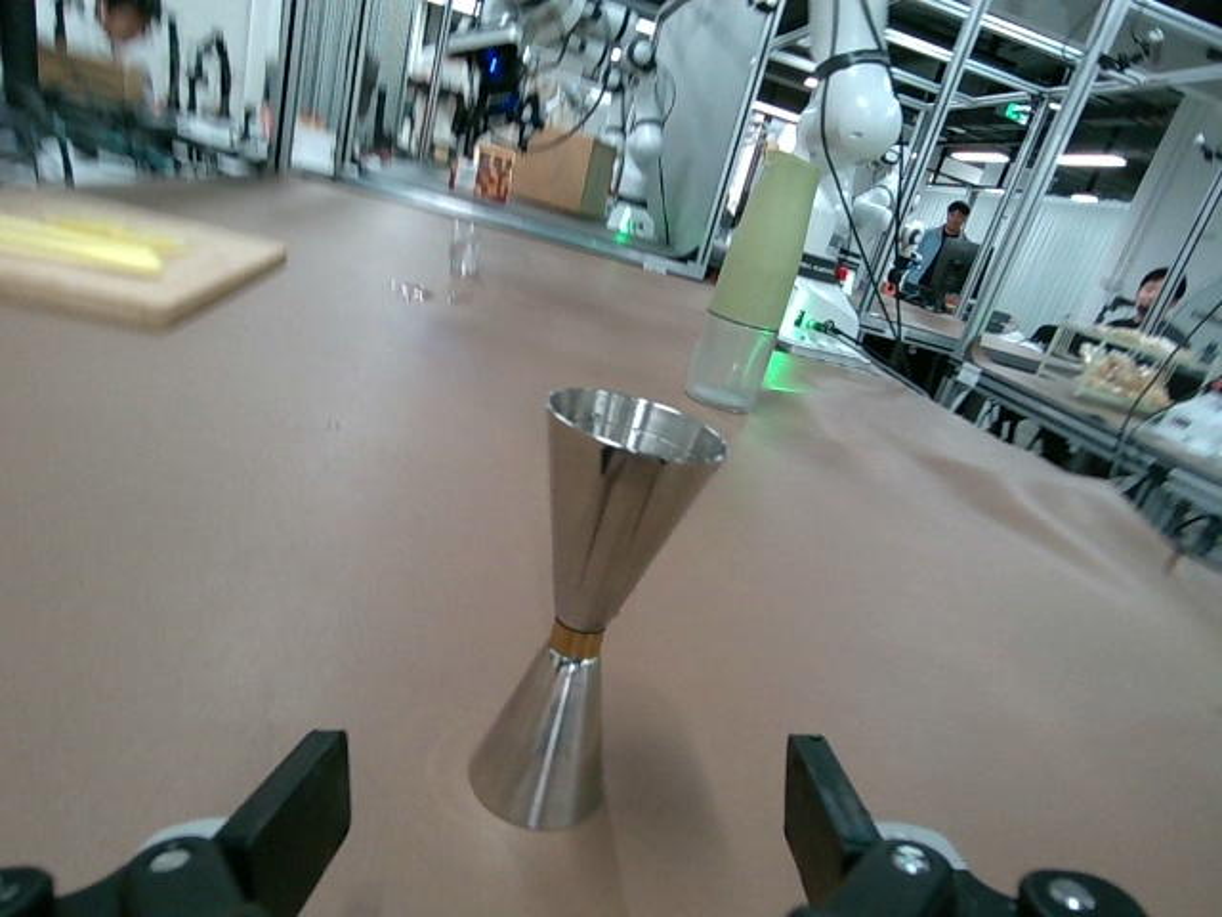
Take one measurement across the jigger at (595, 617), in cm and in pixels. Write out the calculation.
Actual span ≈ 12.3 cm
Edge pixels: (551, 828), (642, 401)
Span in the image = √((642 - 551)² + (828 - 401)²) = 437 px
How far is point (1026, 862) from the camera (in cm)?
24.3
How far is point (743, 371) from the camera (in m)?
0.71
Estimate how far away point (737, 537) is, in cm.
43.4
